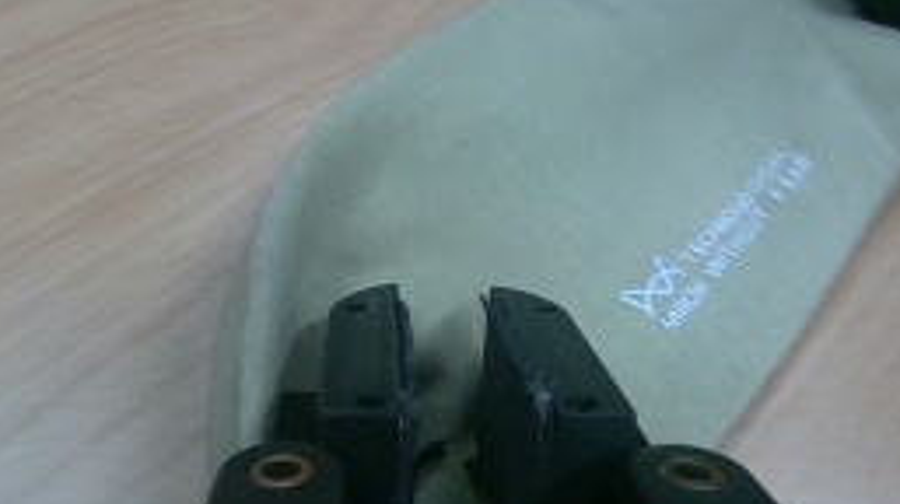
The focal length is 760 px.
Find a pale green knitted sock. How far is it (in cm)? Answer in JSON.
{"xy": [632, 148], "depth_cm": 12.6}
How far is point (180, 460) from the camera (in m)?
0.11
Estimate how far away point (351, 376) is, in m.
0.08
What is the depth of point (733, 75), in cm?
13.6
